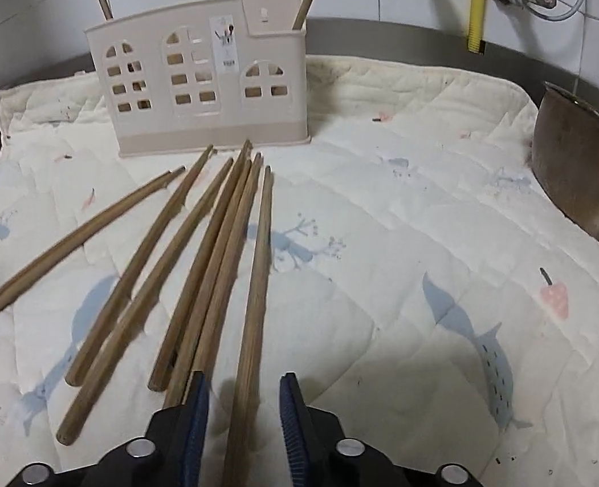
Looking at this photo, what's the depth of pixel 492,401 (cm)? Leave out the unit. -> 12.5
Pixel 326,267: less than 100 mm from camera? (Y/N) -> N.
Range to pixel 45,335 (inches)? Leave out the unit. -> 5.9
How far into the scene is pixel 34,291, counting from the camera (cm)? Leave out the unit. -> 17.6
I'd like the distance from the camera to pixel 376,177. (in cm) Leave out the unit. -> 27.0
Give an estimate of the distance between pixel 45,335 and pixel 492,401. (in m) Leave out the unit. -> 0.226
